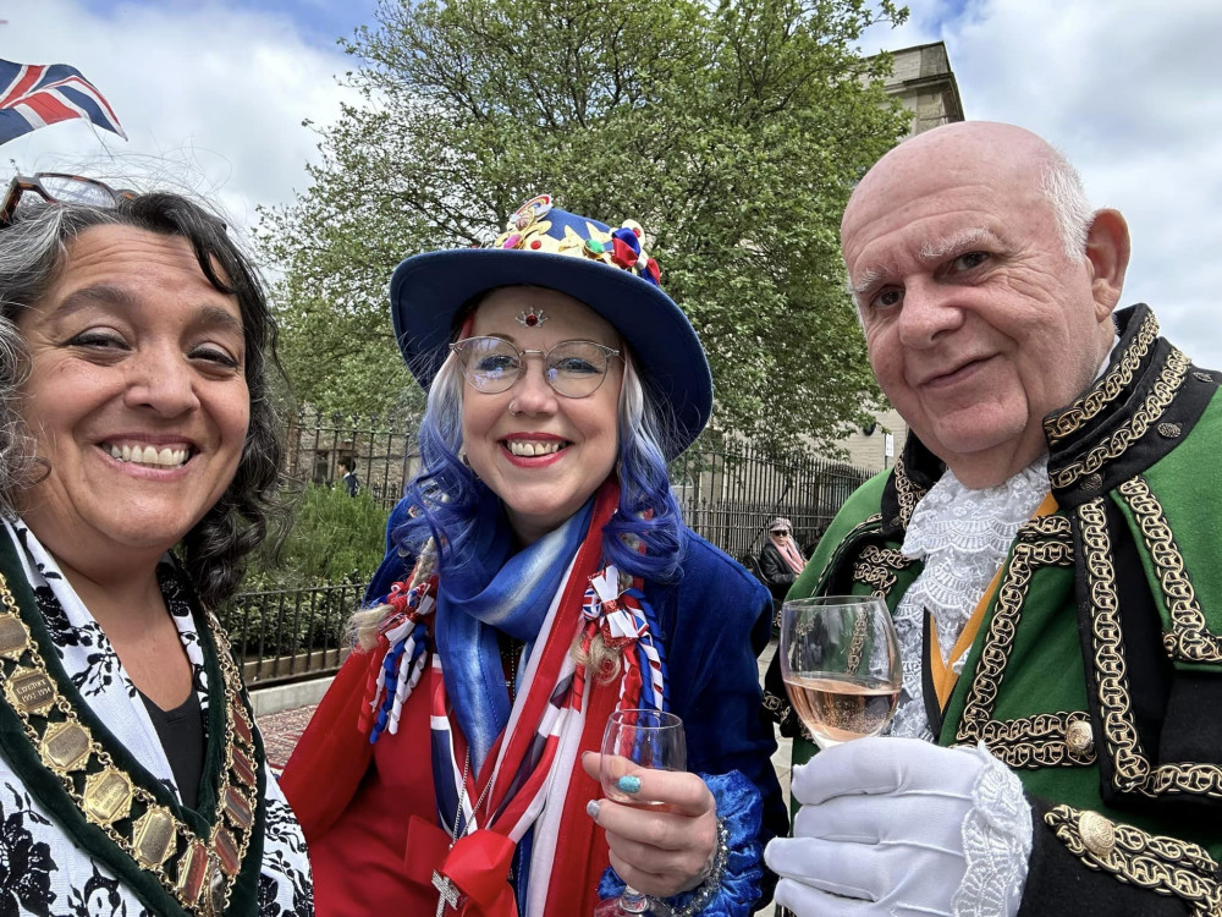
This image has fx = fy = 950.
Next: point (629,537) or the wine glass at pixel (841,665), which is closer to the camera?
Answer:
the wine glass at pixel (841,665)
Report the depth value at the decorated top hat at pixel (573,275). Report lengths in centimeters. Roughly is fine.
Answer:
84 cm
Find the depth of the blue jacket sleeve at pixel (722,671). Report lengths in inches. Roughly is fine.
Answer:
32 in
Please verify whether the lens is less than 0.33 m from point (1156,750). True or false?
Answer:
false
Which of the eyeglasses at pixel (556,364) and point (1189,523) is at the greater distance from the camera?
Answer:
the eyeglasses at pixel (556,364)
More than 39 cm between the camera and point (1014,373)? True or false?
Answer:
true
